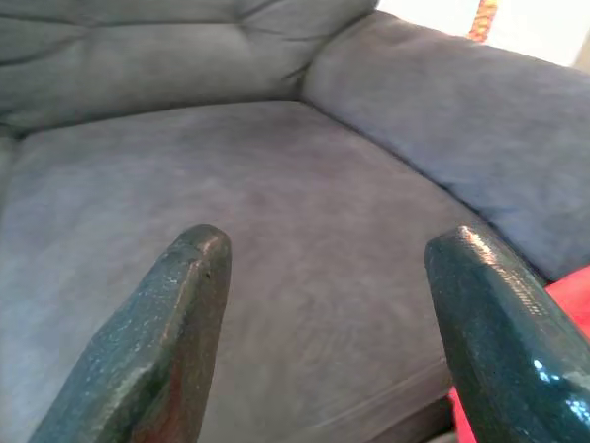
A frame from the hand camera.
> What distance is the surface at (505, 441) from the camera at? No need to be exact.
About 63 millimeters
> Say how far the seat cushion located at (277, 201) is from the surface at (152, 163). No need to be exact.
About 165 millimeters
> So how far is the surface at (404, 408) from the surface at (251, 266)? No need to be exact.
About 184 millimeters
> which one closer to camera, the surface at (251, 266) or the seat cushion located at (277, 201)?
The surface at (251, 266)
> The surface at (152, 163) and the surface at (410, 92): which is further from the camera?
The surface at (410, 92)
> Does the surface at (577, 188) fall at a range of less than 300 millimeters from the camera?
No
